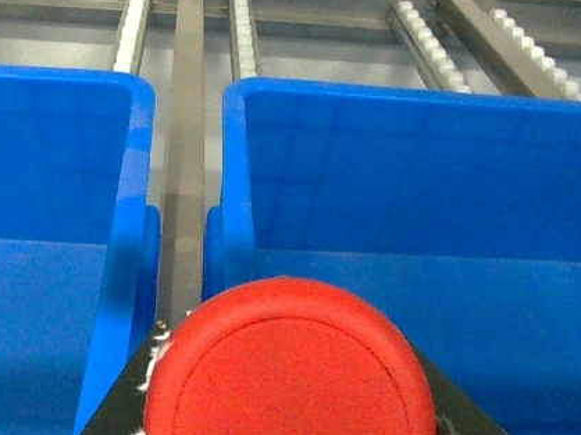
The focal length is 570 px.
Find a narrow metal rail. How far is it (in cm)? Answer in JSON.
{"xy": [184, 139], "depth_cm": 57.3}
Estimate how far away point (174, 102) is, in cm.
62.8
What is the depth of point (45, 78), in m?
0.362
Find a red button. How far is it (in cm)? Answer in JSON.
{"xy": [289, 419], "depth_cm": 6.7}
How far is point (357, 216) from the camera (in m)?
0.455
